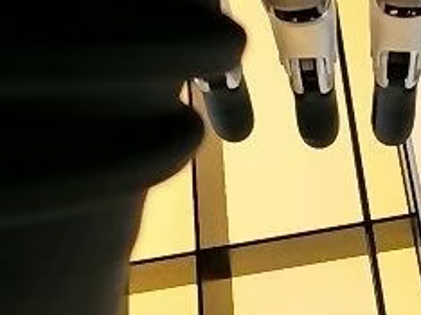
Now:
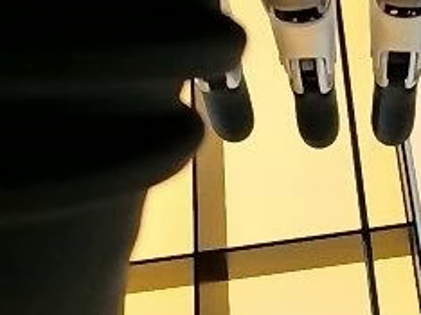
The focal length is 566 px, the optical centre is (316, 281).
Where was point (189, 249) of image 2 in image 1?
[191, 247]
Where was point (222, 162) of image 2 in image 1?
[222, 162]
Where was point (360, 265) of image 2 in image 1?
[364, 258]
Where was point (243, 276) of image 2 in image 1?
[247, 273]
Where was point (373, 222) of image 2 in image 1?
[375, 217]
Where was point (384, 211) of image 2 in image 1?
[386, 208]
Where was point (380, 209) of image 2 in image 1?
[382, 206]
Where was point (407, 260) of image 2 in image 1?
[411, 251]
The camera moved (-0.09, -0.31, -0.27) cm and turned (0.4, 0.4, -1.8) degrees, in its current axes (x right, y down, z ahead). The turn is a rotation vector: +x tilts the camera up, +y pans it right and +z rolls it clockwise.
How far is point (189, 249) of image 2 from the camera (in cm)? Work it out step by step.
Match in image 1: (191, 247)
Lens distortion: small
Without the rotation = (191, 247) rotated by (-0.4, -0.4, 1.8) degrees = (188, 247)
Parallax in y = 247 − 249 = -2 px, too small to triangulate
Depth ≈ 80.9 cm
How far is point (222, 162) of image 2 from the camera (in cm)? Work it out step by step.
Match in image 1: (222, 162)
Lens distortion: small
Without the rotation = (222, 162) rotated by (-0.4, -0.4, 1.8) degrees = (222, 163)
Parallax in y = 163 − 162 = 1 px, too small to triangulate
Depth ≈ 83.9 cm
